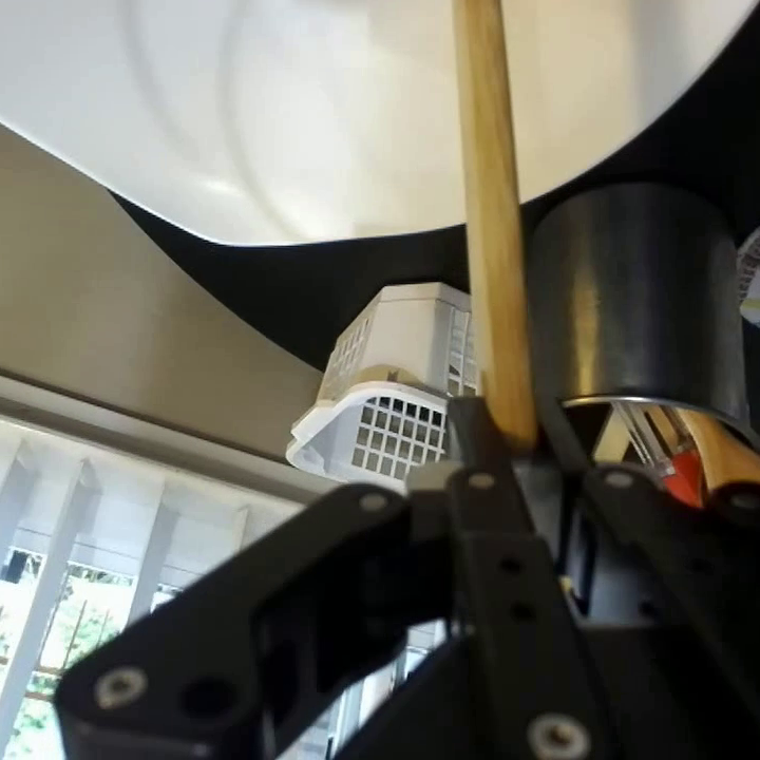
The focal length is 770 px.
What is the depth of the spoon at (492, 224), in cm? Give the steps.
Real size ≈ 1.1 cm
Endpoints: (467, 227), (521, 222)
Size in the image = √((521 - 467)² + (227 - 222)²) = 54 px
Distance = focal length · real size / size in the image = 770 · 1.1 / 54 = 15.7 cm
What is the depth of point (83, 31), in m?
0.297
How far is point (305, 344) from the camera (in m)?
0.712
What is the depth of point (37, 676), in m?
0.667
